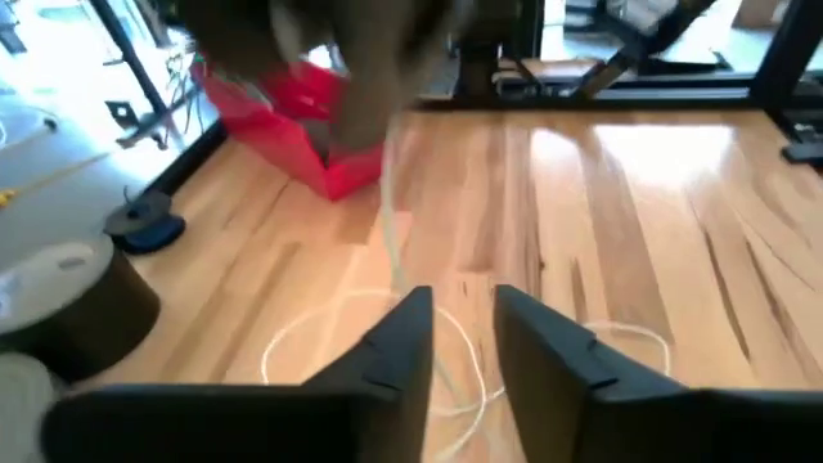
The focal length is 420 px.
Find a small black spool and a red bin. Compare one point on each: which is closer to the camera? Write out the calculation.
Small black spool: pixel (144, 226), depth ≈ 43.4 cm
Red bin: pixel (304, 90), depth ≈ 56.2 cm
Depths: 43.4 < 56.2
Closer: small black spool
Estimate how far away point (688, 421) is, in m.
0.036
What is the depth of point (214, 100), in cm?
57.6
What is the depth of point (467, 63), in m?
0.584
